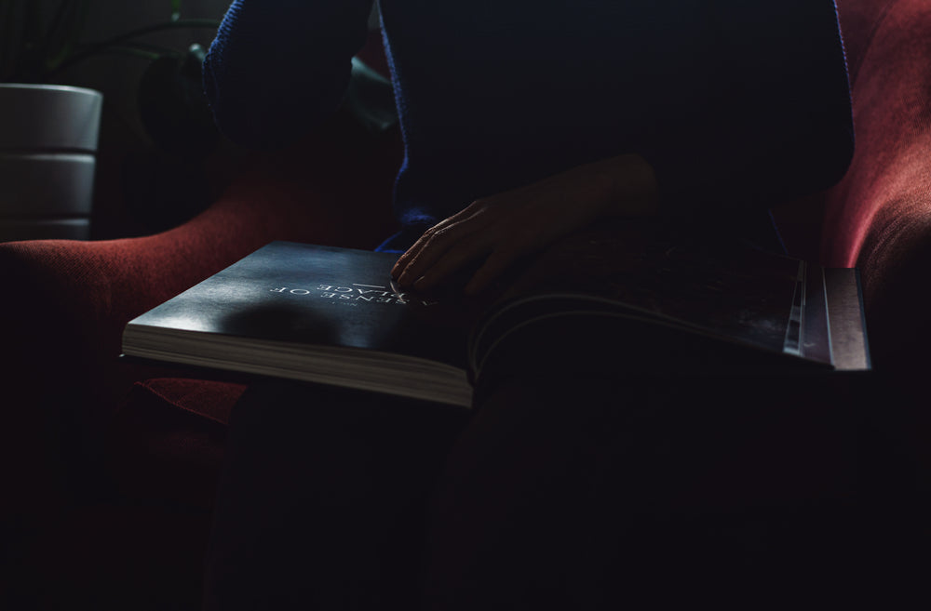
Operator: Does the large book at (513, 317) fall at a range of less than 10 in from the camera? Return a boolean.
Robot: false
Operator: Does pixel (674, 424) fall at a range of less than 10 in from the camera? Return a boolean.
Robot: false
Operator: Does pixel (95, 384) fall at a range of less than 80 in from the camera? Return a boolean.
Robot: true
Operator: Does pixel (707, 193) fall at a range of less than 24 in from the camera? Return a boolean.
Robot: false
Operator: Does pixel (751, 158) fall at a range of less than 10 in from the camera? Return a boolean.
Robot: false
